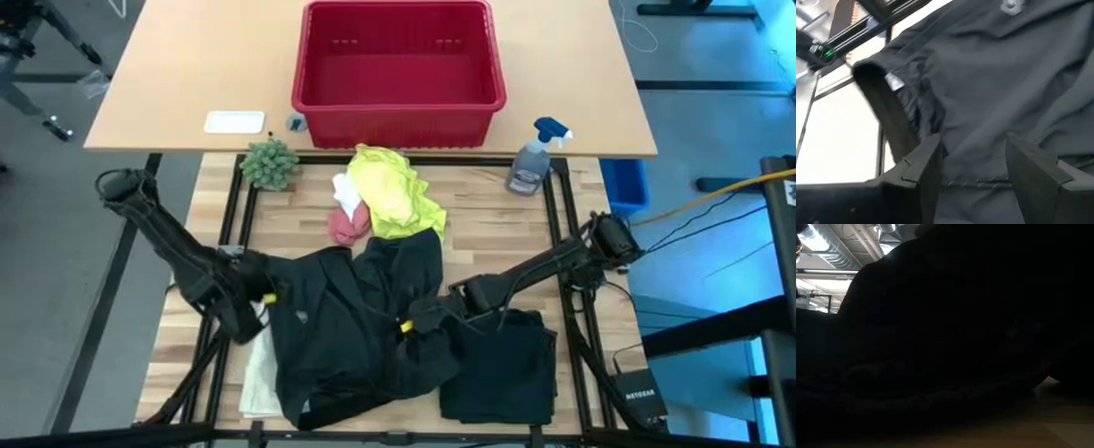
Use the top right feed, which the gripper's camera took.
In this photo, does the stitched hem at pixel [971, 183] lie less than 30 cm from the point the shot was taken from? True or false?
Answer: true
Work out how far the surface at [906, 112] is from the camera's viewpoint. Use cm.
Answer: Estimated at 31.0 cm.
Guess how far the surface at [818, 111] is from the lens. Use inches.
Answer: That's 82.1 in.
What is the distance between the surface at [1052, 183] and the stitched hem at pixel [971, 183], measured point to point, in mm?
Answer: Around 168 mm.
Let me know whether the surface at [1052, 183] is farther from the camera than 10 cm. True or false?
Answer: false
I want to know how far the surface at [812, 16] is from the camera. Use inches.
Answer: 127.4 in from the camera.
